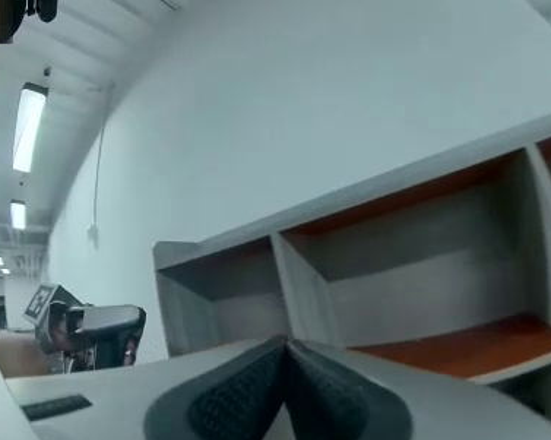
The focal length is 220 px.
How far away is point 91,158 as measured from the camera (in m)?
1.359

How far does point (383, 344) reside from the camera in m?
0.311

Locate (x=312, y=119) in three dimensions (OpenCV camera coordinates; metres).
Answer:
(0.073, -0.208, 0.426)

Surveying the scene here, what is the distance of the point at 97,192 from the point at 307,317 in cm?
145.1

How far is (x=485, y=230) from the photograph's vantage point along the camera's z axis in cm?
24.6

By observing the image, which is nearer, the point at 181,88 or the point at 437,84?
the point at 437,84

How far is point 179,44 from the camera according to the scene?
834 mm

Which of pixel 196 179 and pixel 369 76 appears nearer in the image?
pixel 369 76

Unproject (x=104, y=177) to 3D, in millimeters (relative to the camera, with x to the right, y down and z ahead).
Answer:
(-986, -244, 1096)

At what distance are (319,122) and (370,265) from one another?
11.46 inches

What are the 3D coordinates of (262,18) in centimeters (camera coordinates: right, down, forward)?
(-5.0, -63.5, 55.5)

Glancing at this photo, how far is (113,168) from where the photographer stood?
3.376ft

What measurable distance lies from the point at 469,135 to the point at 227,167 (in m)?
0.509

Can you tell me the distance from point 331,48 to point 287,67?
11.4 cm

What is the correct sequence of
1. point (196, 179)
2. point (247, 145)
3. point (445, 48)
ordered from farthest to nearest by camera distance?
point (196, 179), point (247, 145), point (445, 48)

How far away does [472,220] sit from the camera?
25.8 centimetres

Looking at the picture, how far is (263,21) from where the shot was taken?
0.549 m

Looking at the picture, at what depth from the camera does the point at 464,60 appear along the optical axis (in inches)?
10.58

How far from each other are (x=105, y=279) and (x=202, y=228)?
824mm

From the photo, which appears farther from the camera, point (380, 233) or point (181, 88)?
point (181, 88)

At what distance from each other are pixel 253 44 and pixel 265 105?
0.255 m

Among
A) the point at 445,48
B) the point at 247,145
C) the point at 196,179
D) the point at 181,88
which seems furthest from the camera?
the point at 181,88

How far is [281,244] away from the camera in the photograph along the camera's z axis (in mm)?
305
